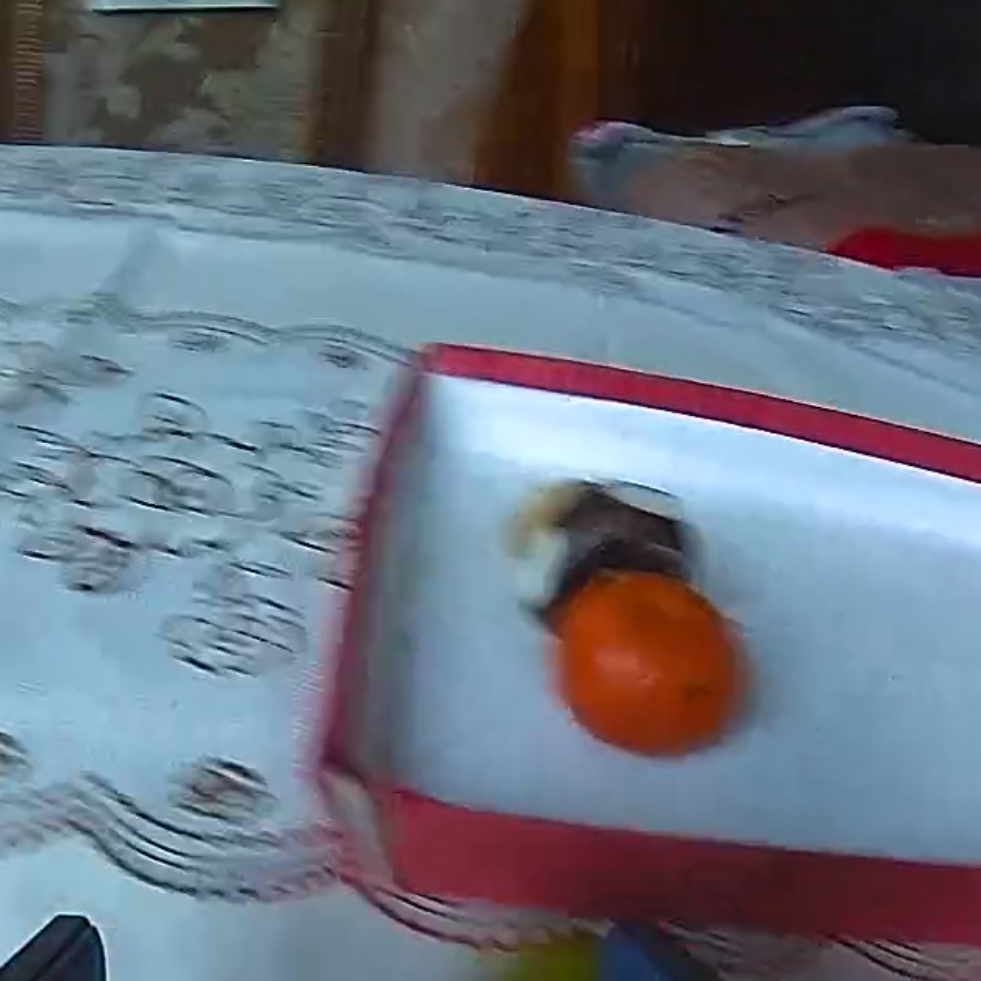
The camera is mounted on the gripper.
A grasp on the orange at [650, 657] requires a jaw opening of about 4.2 centimetres.
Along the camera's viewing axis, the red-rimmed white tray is 26.9 centimetres out.
